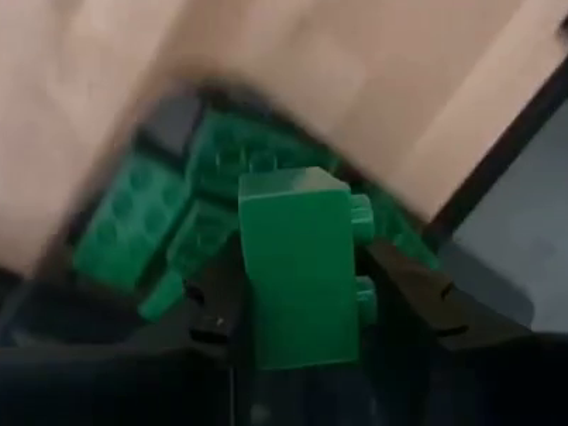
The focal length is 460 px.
1. The green block at column 144, row 201 wider than 2 cm? Return JSON.
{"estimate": true}
2. Without touching the camera, which way should the green block at column 144, row 201 be moved sideways so that it's centred horizontally in the frame? Return JSON.
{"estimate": "right"}
3. With the green block at column 144, row 201 as the goal, is the required motion of the green slope brick at column 241, row 145 to the left or to the right in the image? Return JSON.
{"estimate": "left"}
